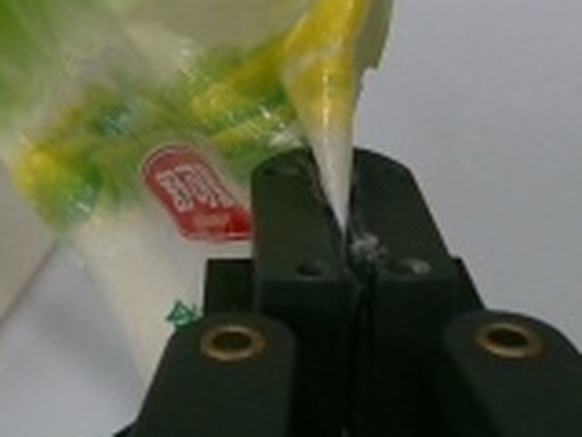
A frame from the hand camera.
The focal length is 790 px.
Input: How much distance separates the camera from point (452, 9)?
Output: About 341 mm
Input: the depth at point (460, 20)?
Output: About 337 mm
Input: Determine whether point (536, 12) is positioned farther from the camera than point (521, 285). Yes or no?
Output: Yes
